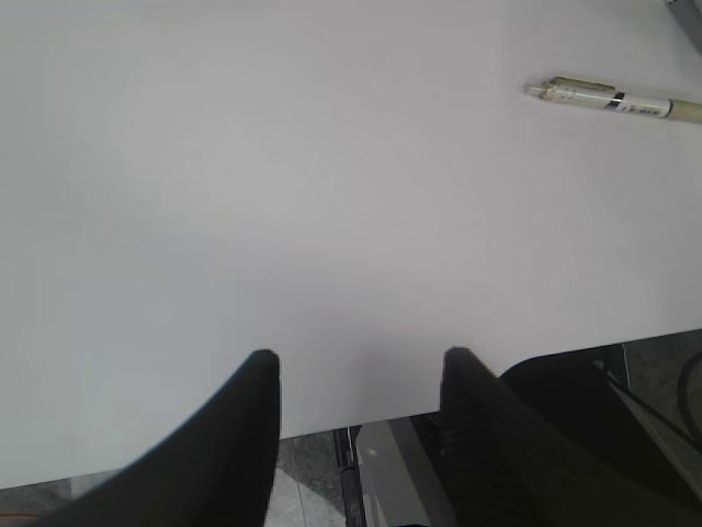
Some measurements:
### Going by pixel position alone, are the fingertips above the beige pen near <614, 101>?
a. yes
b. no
b

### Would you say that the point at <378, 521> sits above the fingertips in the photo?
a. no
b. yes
a

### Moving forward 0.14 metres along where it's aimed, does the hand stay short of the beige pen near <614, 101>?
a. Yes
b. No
a

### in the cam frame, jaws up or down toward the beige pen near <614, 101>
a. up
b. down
a

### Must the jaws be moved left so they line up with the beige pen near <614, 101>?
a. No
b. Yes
a

